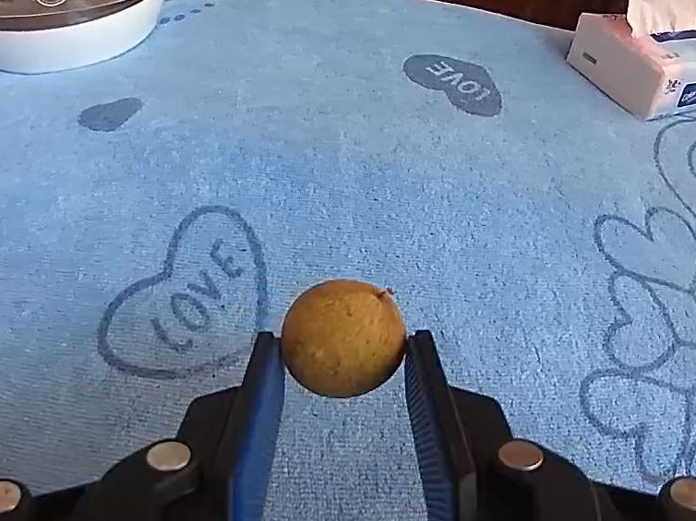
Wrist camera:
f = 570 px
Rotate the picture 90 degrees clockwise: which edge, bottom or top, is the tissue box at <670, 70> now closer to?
bottom
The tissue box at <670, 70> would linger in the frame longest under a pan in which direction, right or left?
right
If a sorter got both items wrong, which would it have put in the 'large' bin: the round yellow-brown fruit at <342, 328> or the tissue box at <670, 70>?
the round yellow-brown fruit
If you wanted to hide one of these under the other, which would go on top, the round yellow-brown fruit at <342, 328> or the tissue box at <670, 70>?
the tissue box
